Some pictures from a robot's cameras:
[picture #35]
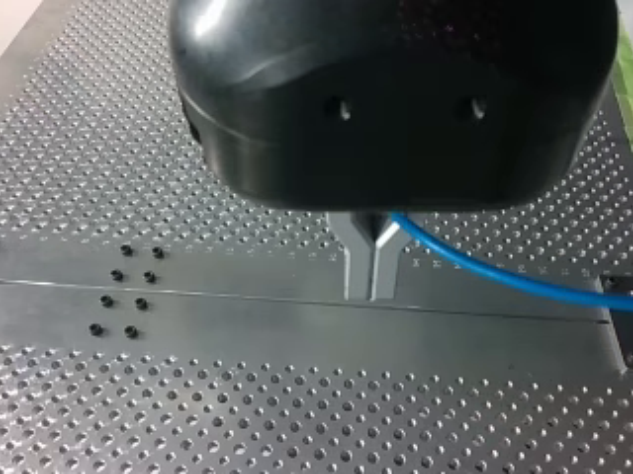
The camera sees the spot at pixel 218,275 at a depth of 55.9 cm.
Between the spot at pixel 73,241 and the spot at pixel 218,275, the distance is 14.8 cm.
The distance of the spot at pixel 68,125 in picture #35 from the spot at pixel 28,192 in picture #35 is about 11.3 cm.
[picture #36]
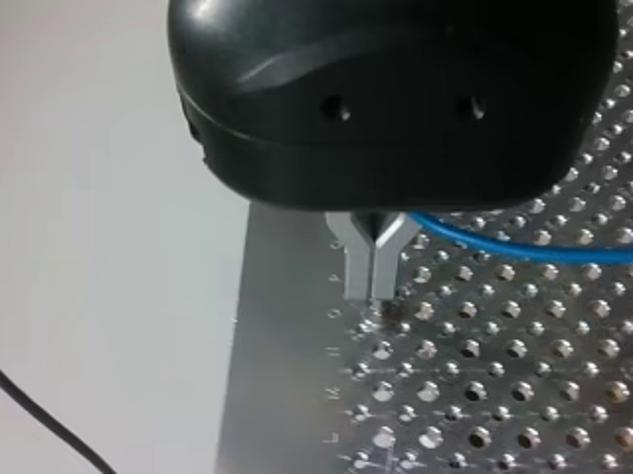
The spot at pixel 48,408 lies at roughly 28.3 cm from the camera.
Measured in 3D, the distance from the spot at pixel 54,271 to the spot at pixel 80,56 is 18.8 cm.
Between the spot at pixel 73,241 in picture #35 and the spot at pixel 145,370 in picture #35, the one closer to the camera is the spot at pixel 145,370 in picture #35.
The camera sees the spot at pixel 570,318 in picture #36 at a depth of 27.6 cm.
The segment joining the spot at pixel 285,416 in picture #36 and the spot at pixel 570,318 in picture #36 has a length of 13.8 cm.
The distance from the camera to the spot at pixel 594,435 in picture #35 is 45.8 cm.
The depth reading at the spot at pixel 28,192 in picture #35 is 63.1 cm.
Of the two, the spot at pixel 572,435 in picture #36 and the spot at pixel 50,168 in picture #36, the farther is the spot at pixel 50,168 in picture #36.
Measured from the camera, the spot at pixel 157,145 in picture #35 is 68.4 cm away.
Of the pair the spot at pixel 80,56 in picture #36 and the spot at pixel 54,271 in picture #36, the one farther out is the spot at pixel 80,56 in picture #36.
